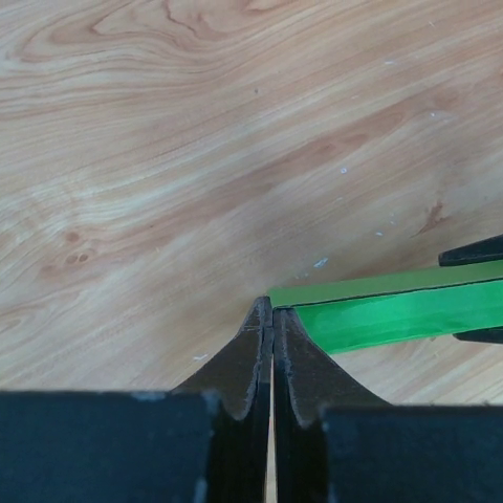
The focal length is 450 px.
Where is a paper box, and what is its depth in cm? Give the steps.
Pixel: (454, 306)
Edge pixels: (480, 263), (488, 328)
Apparent size = sqrt((488 - 480)**2 + (328 - 263)**2) = 65 px
True size ~ 2.3 cm
Depth = focal length * true size / apparent size = 450 * 2.3 / 65 = 15.9 cm
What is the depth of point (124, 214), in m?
0.224
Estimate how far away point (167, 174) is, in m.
0.231
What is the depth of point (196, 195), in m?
0.233
